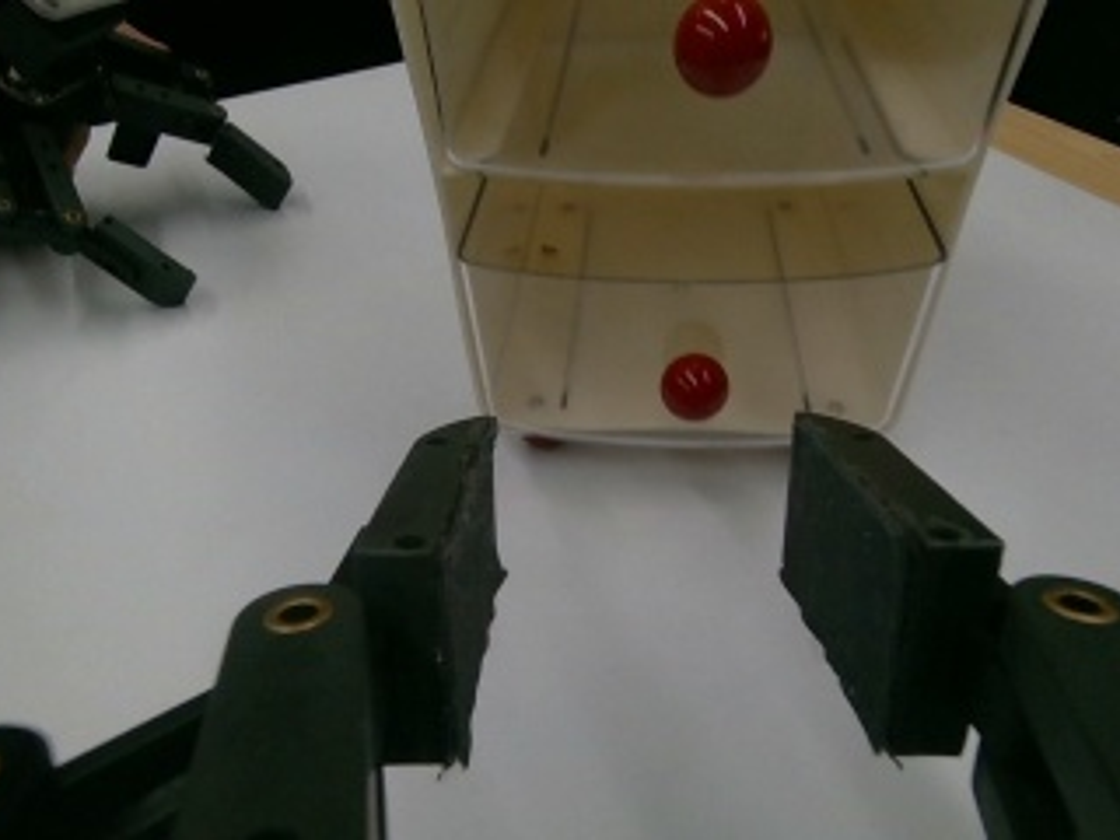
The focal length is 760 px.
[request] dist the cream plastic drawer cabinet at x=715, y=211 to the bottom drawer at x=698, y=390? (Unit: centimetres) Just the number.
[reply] 5.0
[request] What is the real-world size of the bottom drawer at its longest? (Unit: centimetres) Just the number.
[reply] 12.4
